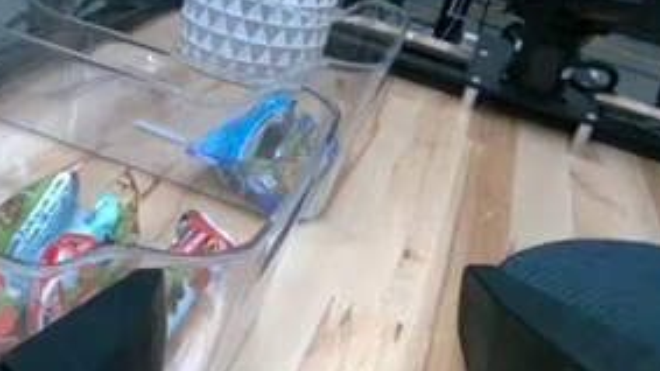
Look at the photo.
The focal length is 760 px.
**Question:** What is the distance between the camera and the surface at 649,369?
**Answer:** Around 76 millimeters

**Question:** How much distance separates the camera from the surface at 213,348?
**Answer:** Around 282 millimeters

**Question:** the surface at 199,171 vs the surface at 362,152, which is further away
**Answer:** The surface at 362,152

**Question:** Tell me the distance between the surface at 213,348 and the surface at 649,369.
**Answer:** Around 224 millimeters

